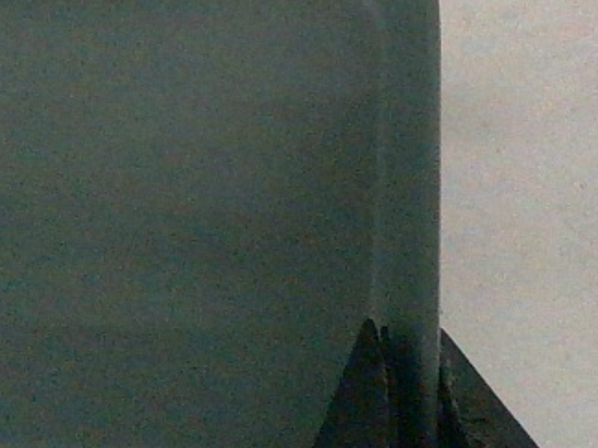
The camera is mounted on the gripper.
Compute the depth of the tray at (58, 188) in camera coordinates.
Approximately 12.3 cm

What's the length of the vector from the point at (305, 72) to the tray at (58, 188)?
Approximately 4.6 cm

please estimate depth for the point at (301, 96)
Approximately 12.5 cm

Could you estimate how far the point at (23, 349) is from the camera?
Approximately 11.2 cm

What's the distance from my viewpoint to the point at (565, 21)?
Approximately 23.4 cm

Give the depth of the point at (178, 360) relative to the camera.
Approximately 10.9 cm

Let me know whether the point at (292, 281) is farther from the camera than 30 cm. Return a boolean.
False

